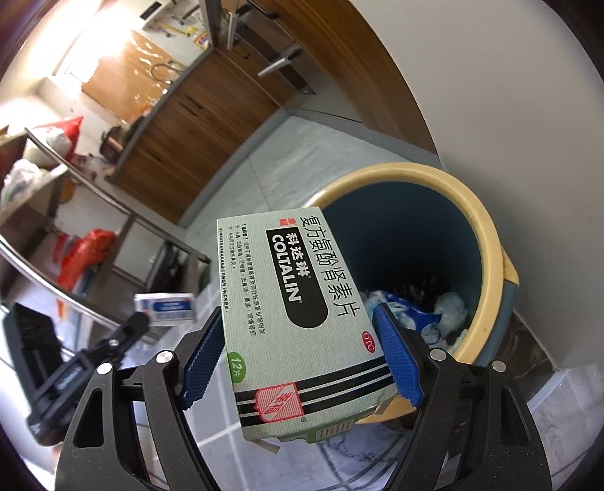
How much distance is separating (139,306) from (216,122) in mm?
1540

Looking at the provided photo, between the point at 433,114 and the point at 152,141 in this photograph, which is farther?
the point at 152,141

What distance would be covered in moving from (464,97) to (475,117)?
18mm

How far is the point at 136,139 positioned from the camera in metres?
1.173

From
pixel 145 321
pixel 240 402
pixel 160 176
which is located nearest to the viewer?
pixel 240 402

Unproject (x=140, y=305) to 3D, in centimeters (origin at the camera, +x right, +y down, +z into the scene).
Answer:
(-14.3, 4.9, 16.5)

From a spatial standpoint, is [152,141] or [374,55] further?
[152,141]

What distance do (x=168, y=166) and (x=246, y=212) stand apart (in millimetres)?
863

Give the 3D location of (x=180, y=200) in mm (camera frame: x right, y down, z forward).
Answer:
(-933, -378, 1572)

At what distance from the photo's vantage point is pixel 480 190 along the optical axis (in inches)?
7.09

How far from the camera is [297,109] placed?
1.129m

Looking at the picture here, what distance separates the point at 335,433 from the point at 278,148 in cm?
135.0

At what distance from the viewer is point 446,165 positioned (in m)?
0.210

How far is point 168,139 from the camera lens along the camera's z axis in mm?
1268

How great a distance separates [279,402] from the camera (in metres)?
0.079

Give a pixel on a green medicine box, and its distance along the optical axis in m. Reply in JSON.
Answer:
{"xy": [290, 313], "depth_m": 0.106}

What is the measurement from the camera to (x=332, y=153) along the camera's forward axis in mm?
843

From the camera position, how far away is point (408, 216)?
0.263m
